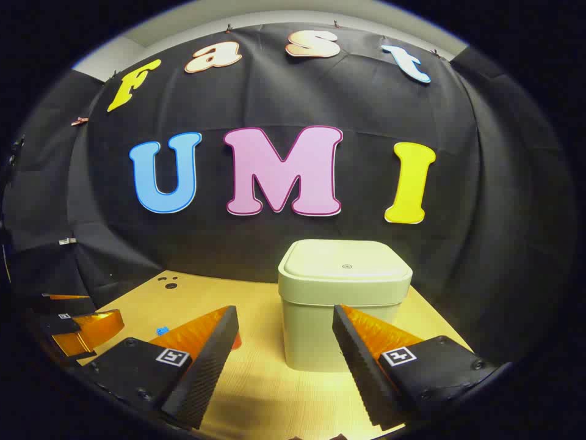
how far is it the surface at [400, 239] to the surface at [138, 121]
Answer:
1104 millimetres
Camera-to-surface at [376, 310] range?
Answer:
224 millimetres
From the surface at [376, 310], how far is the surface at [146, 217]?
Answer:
834 millimetres
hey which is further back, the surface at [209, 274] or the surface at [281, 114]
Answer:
the surface at [209, 274]
